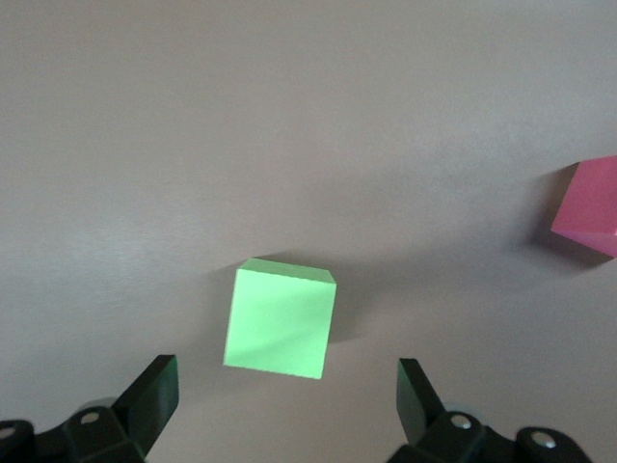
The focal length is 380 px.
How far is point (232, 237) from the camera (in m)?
0.284
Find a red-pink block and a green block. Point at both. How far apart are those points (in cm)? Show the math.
Red-pink block: at (585, 219), depth ≈ 26.4 cm
Green block: at (283, 301), depth ≈ 22.8 cm
Offset in the image plane ≈ 21.8 cm
Depth offset = 26.4 − 22.8 = 3.6 cm
Total distance = √(offset in the image plane² + depth offset²) = √(21.8² + 3.6²) = 22.1 cm
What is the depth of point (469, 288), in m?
0.294
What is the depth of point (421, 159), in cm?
28.8
